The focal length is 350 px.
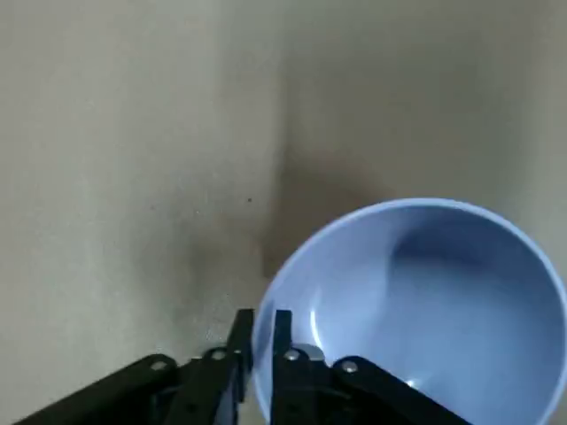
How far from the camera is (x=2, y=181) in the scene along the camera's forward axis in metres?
0.181

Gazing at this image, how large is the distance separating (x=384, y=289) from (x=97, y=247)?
6.19 inches

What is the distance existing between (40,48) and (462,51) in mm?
215

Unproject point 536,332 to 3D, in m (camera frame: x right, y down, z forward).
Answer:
(0.110, 0.050, 0.149)

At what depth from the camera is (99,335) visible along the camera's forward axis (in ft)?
0.643

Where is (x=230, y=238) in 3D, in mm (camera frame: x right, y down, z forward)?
(-30, 12, 189)

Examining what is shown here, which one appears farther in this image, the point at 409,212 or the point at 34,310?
the point at 34,310

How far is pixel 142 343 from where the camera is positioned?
198 mm

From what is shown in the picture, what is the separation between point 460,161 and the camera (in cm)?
18.6

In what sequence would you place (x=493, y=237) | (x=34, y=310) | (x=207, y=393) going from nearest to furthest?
(x=207, y=393) < (x=493, y=237) < (x=34, y=310)

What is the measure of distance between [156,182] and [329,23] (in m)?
0.122

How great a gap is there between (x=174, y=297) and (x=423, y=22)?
7.79 inches

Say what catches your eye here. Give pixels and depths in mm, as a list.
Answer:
- purple bowl (424, 311): 178 mm

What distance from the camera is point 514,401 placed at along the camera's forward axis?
0.150 meters

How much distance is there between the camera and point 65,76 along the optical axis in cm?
17.4

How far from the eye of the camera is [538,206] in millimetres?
191

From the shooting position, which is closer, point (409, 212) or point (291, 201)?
point (409, 212)

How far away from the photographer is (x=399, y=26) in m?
0.174
